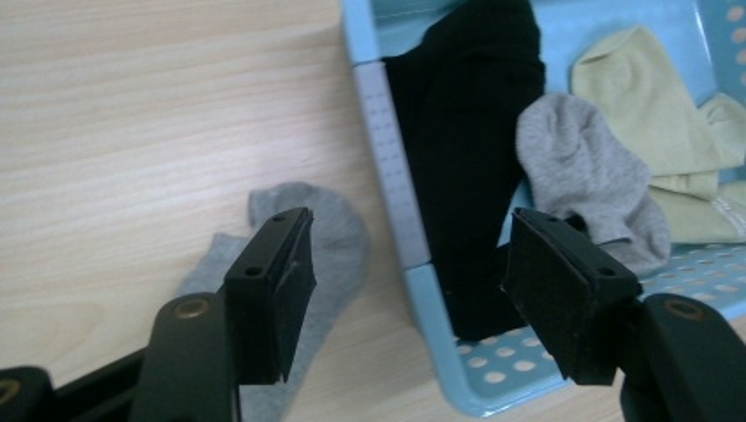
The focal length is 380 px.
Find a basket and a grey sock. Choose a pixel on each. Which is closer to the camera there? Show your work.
Basket: pixel (495, 373), depth: about 16.7 cm
Grey sock: pixel (588, 178), depth: about 23.5 cm
Comparison: 16.7 < 23.5
Closer: basket
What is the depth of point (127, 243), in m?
0.197
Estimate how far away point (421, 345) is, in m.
0.232
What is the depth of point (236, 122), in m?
0.210
